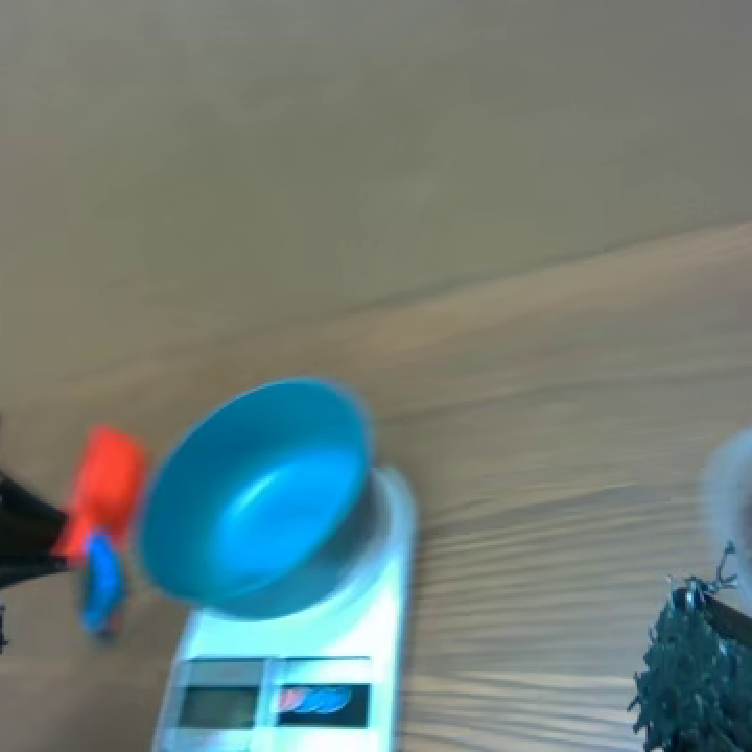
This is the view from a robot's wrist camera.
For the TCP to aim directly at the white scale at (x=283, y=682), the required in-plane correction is 3 centimetres to the left and 27 centimetres down.
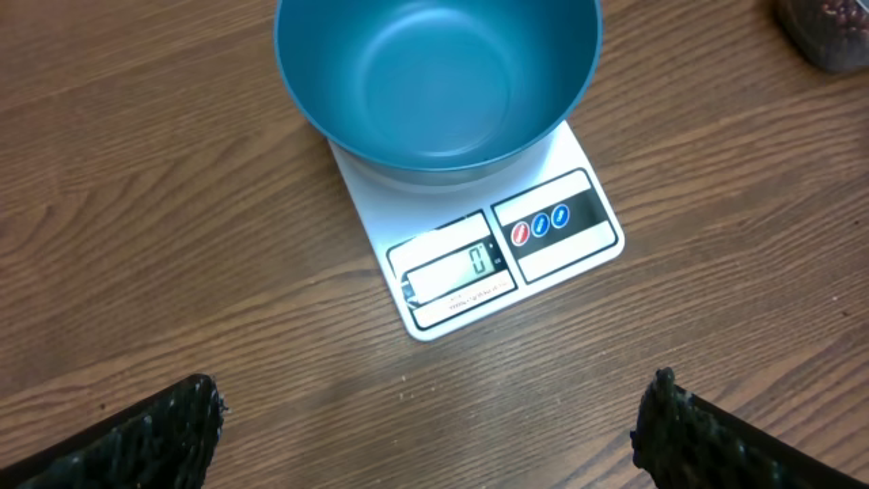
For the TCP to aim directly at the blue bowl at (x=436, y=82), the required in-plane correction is 0 centimetres to the right and 4 centimetres up.
